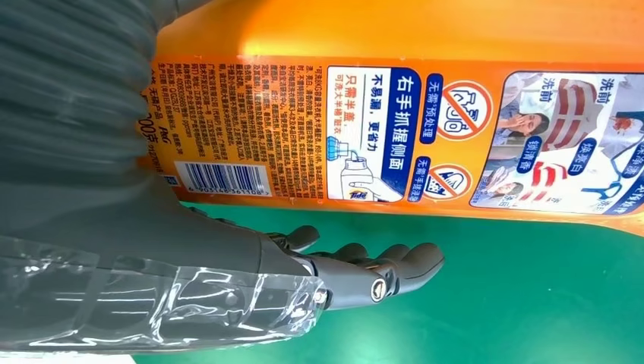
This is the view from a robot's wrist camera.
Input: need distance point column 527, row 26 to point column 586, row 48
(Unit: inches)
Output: 0.7 in
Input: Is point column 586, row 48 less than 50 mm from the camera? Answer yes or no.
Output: no
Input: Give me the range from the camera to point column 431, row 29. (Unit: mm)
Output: 95 mm
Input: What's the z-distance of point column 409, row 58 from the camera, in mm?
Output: 95 mm
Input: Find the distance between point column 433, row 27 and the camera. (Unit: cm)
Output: 9.5 cm
